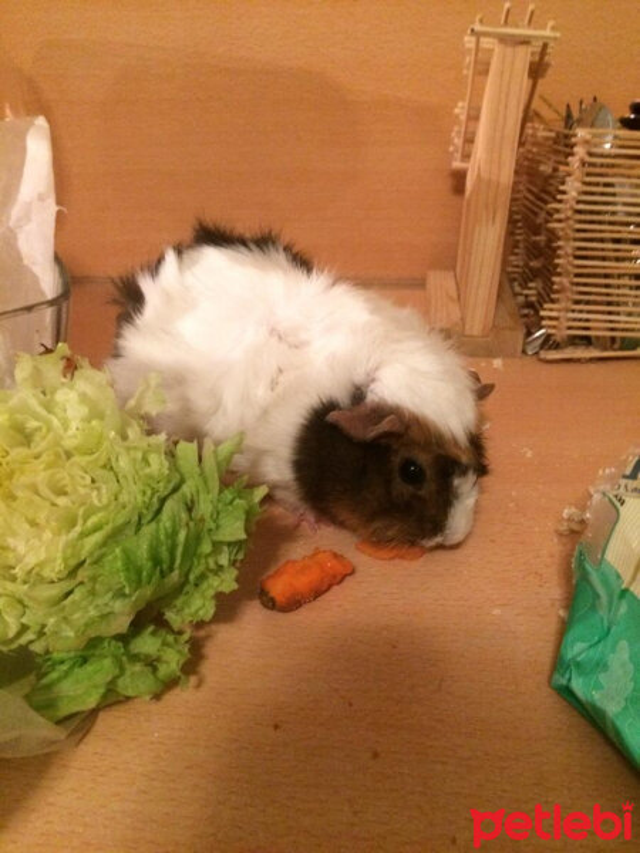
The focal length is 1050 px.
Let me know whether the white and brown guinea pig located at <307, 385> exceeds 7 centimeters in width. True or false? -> true
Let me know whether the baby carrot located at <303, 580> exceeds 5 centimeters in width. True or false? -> false
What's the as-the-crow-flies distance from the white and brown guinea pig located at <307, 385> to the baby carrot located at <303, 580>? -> It's about 10.3 centimeters.
